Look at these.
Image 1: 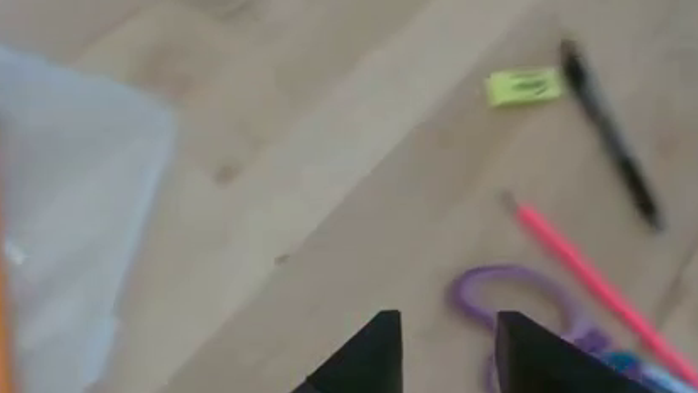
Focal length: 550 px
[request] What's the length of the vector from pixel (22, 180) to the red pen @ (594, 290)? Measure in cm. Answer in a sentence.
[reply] The real-world distance between pixel (22, 180) and the red pen @ (594, 290) is approximately 30.0 cm.
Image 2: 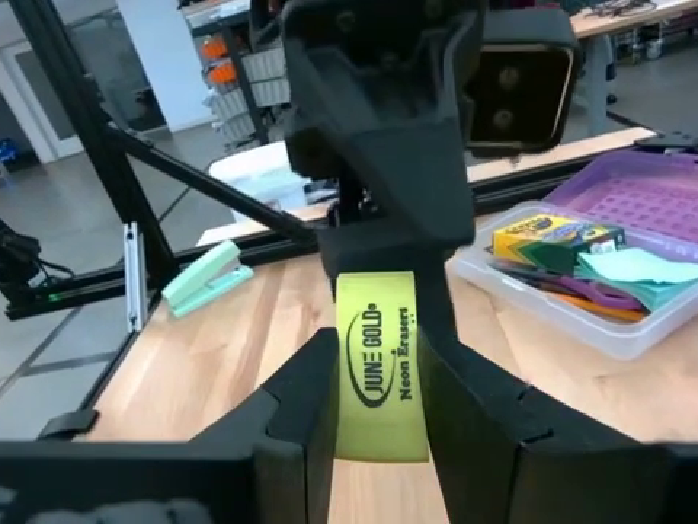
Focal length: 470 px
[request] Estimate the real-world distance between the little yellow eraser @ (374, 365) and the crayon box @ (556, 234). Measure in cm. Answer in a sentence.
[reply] The crayon box @ (556, 234) lies at a distance from the little yellow eraser @ (374, 365) of about 39.7 cm.
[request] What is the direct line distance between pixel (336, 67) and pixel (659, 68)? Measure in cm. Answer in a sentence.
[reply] A string stretched from pixel (336, 67) to pixel (659, 68) would measure 460.2 cm.
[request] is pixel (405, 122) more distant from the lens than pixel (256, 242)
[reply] No.
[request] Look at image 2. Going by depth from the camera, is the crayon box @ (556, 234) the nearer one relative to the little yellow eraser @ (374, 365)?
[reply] No.
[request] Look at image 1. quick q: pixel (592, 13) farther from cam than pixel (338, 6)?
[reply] Yes.
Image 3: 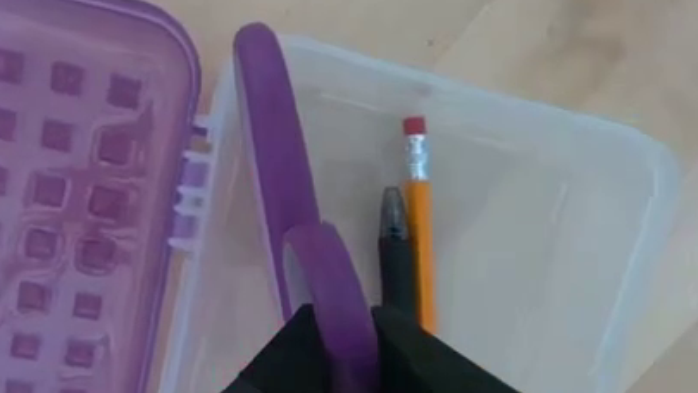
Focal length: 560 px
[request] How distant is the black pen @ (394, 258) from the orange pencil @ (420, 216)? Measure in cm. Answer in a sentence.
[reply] The vector from the orange pencil @ (420, 216) to the black pen @ (394, 258) has a length of 1.5 cm.
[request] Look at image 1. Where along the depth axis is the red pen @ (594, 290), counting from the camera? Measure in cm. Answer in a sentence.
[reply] The estimated depth of the red pen @ (594, 290) from the camera is 31.1 cm.
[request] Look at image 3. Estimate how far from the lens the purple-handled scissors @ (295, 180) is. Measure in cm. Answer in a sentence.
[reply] The estimated depth of the purple-handled scissors @ (295, 180) from the camera is 11.2 cm.
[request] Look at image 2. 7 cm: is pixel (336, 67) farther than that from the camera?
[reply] Yes.
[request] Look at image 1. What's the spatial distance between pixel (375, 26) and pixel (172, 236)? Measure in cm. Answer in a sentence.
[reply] The distance of pixel (375, 26) from pixel (172, 236) is about 16.9 cm.
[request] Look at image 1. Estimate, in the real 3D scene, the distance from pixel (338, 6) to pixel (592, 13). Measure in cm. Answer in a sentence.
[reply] The Euclidean distance from pixel (338, 6) to pixel (592, 13) measures 18.7 cm.
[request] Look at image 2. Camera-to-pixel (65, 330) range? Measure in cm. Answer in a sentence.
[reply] Pixel (65, 330) appears at a camera distance of 246.5 cm.
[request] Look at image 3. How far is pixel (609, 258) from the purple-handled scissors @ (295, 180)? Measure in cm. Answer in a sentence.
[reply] In the real scene, pixel (609, 258) and the purple-handled scissors @ (295, 180) are separated by 14.2 cm, point to point.
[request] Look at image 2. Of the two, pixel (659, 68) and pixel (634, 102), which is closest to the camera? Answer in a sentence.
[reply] Of the two, pixel (659, 68) and pixel (634, 102), the one nearest the camera is pixel (634, 102).
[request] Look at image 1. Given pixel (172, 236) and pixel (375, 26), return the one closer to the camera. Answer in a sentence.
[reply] For pixel (172, 236) versus pixel (375, 26), closer to the camera is pixel (172, 236).
